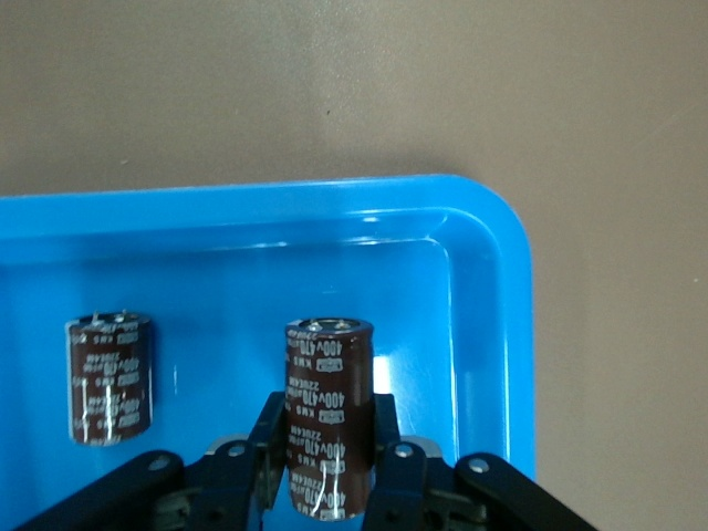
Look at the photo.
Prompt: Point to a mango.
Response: I can't spot any mango.

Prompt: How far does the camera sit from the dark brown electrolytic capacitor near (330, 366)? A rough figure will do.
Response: 13 cm

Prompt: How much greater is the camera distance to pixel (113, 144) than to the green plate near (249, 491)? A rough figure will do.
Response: I'd need a view that shows the green plate, and this one doesn't.

